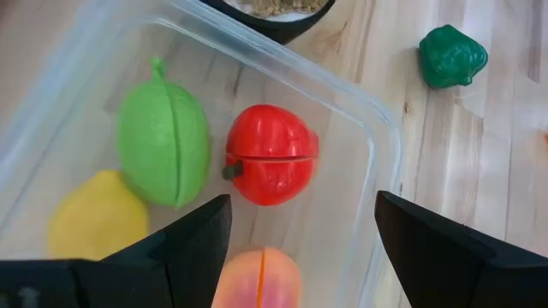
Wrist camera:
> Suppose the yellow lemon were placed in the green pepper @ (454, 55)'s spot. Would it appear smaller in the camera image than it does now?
yes
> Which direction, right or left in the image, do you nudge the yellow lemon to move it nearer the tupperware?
right
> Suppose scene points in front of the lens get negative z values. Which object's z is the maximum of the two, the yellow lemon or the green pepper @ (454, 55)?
the yellow lemon
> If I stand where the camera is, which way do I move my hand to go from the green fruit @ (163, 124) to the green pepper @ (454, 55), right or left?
right
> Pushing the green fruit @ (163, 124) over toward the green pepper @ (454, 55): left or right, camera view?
right
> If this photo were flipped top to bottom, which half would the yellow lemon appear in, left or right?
left
